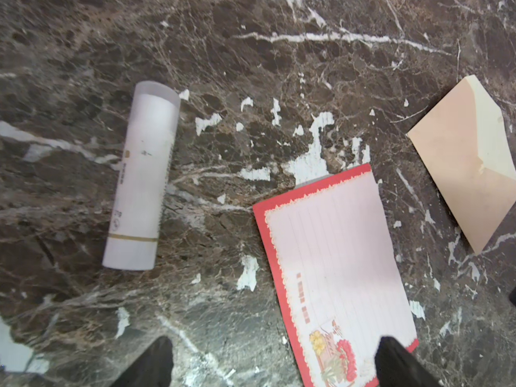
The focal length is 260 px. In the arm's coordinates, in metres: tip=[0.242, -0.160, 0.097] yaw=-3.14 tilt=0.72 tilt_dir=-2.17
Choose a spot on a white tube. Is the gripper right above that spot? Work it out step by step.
White tube: at (141, 174)
Spot straight below the gripper: (210, 298)
Gap right in the image ≈ -0.044 m
Gap up in the image ≈ 0.069 m
Image right, in the arm's axes = (cos(yaw), sin(yaw)) = (cos(-3.14), sin(-3.14)) = (-1.000, -0.002)
Image up, in the arm's axes = (-sin(yaw), cos(yaw)) = (0.002, -1.000)
Move = gap right × image right + gap up × image up = -0.044 × (-1.000, -0.002) + 0.069 × (0.002, -1.000) = (0.044, -0.069) m
New position = tip + move = (0.242, -0.160) + (0.044, -0.069) = (0.286, -0.229) m
Length of the move = √(0.044² + (-0.069)²) = 0.082 m
Lined up (within 0.02 m)? 0.082 ≥ 0.02, so no
